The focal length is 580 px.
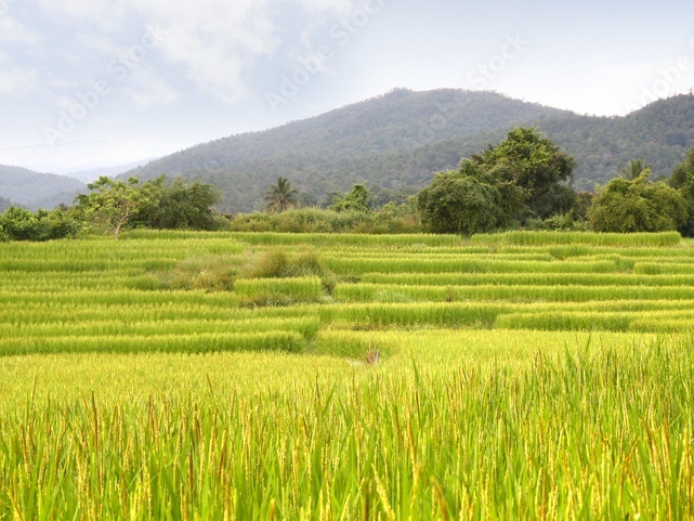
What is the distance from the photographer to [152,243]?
2329 centimetres

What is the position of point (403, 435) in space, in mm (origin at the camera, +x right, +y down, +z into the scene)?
(185, 567, 1870)

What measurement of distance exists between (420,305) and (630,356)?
983 centimetres

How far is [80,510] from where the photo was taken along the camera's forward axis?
156 cm

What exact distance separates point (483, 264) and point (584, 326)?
25.9 ft

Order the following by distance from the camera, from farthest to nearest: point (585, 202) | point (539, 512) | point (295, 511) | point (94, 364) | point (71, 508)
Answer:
point (585, 202) → point (94, 364) → point (71, 508) → point (295, 511) → point (539, 512)

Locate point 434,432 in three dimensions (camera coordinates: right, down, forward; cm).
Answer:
(32, 62, 206)

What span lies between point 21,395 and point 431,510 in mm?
6779

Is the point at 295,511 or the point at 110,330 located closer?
the point at 295,511

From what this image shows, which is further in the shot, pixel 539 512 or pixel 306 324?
pixel 306 324

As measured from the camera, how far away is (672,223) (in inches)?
1299

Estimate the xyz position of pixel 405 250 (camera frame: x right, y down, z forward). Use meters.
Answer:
(2.54, -0.41, 24.84)

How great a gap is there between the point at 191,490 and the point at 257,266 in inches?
679

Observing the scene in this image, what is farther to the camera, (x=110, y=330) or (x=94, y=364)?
(x=110, y=330)

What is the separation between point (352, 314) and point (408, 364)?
6.58 metres

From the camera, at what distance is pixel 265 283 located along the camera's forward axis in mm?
16922

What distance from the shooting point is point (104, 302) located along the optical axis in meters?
15.6

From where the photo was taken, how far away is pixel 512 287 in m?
16.9

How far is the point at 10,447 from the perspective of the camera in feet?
6.91

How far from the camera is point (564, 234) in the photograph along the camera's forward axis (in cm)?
2735

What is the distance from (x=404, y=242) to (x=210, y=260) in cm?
1217

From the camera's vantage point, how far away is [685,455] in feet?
4.19

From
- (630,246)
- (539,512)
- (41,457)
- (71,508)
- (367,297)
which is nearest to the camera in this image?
(539,512)
